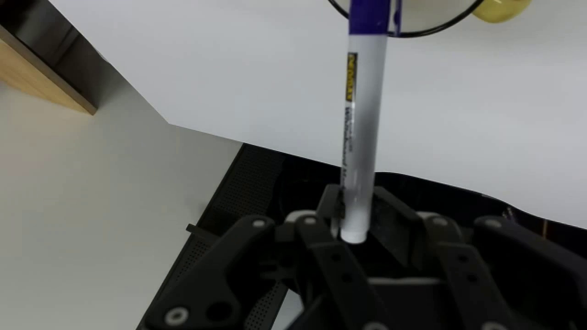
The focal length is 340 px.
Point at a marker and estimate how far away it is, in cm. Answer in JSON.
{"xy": [364, 109], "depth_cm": 13.8}
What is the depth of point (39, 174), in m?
1.210
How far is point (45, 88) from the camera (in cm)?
123.8
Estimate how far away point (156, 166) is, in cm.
120.5
